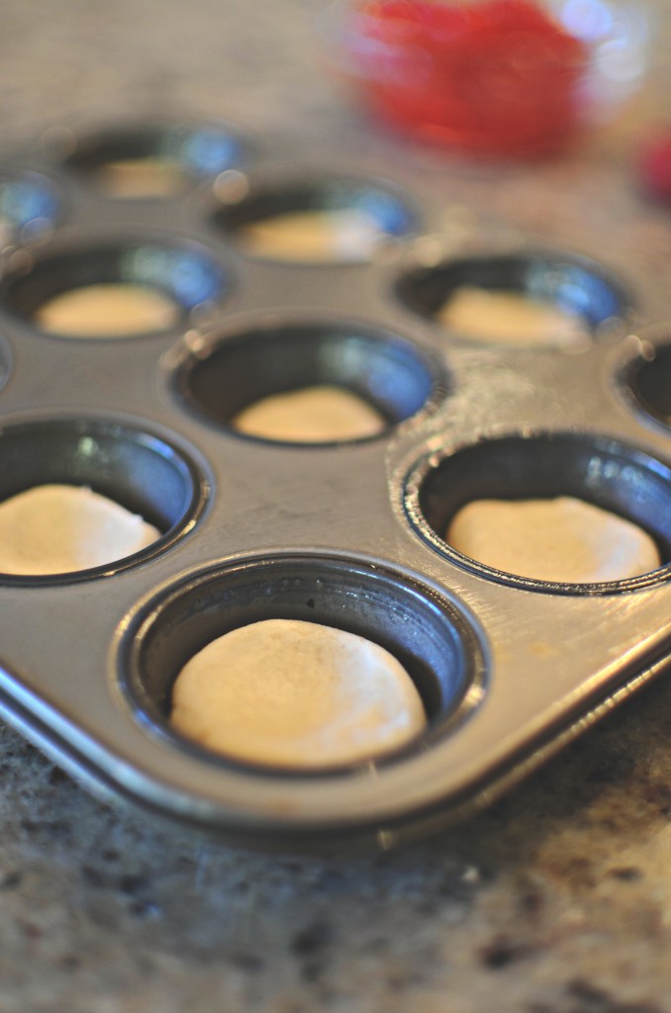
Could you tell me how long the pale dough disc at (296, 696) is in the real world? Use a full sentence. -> In real life, the pale dough disc at (296, 696) is about 48 mm long.
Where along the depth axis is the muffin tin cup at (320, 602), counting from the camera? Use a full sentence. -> The distance from the camera to the muffin tin cup at (320, 602) is 326 mm.
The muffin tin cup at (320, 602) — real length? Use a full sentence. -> Tip to tip, the muffin tin cup at (320, 602) measures about 71 mm.
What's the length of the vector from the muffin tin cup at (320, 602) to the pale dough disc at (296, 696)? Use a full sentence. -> The muffin tin cup at (320, 602) and the pale dough disc at (296, 696) are 24 mm apart.
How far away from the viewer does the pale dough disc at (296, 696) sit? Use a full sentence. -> The pale dough disc at (296, 696) lies at roughly 310 mm from the camera.
